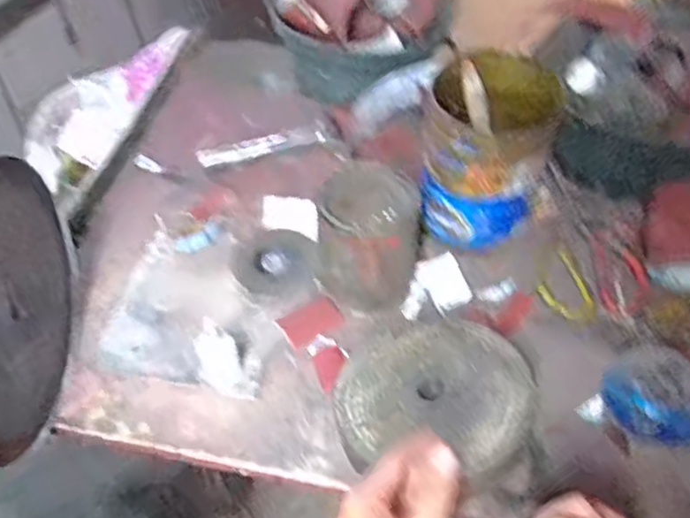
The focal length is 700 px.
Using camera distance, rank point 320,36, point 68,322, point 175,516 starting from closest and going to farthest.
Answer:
point 68,322 < point 320,36 < point 175,516

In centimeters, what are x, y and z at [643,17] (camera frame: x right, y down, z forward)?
(34.6, -28.0, 81.7)

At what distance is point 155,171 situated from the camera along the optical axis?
2.776 ft

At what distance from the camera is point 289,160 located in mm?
836

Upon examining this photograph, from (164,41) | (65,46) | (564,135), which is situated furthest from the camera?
(65,46)

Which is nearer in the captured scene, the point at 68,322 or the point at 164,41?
the point at 68,322

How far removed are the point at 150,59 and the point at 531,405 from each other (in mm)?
793

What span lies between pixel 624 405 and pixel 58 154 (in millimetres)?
831

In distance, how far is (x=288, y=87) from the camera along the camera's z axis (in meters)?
0.943

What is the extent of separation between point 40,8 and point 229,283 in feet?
5.267

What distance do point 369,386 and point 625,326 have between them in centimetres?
27.7

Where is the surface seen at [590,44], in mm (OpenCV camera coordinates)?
(284, -247, 815)

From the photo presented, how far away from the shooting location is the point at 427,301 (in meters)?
0.718

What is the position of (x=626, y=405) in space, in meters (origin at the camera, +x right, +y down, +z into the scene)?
(0.260, 0.135, 0.634)

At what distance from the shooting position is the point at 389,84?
877 mm

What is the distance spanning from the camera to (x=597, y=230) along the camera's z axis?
75.6 centimetres

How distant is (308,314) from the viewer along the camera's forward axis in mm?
704

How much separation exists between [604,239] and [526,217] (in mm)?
86

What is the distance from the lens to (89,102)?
106.3 centimetres

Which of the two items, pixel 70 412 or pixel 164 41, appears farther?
pixel 164 41

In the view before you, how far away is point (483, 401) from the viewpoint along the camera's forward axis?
56.5cm

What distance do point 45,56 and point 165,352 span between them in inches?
64.67

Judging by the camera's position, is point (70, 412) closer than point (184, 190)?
Yes
